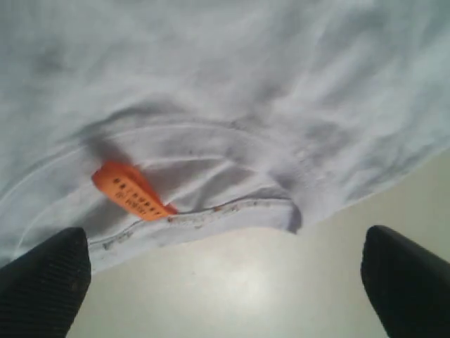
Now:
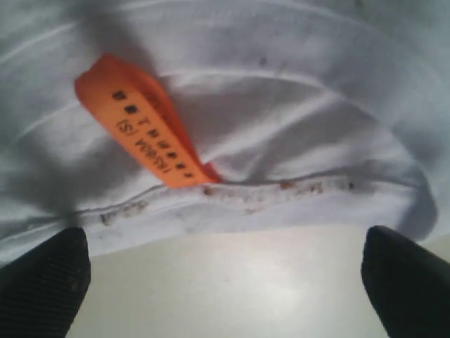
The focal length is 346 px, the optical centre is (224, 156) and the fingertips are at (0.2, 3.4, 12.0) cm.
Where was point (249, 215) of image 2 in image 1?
[198, 229]
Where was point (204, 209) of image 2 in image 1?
[169, 231]
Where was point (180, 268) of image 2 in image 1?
[159, 271]
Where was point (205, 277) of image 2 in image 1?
[177, 274]
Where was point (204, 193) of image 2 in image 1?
[168, 221]
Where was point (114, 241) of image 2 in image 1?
[112, 260]
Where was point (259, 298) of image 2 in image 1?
[217, 283]
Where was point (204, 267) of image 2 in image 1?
[176, 267]
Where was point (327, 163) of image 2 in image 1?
[237, 193]
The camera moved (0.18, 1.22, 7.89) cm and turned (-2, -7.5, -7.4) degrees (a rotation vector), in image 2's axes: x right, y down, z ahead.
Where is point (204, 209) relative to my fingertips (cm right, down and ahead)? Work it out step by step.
In image 1: (169, 231)
Lens distortion: small
With the camera's turn undone = (169, 231) rotated by (2, 7.5, 7.4) degrees = (207, 213)
Parallax in y = 213 - 209 = 4 px, too small to triangulate
Depth ≈ 12.5 cm
Right of the camera = (x - centre x) × depth / focal length = (204 - 224) × 12.5 / 346 = -0.7 cm
Down from the camera = (y - centre y) × depth / focal length = (209 - 156) × 12.5 / 346 = 1.9 cm
Offset = (right, down, depth) - fingertips = (-0.7, 1.9, 12.5) - (0.2, 3.4, 12.0) = (-0.9, -1.5, 0.5) cm
Between the fingers? maybe
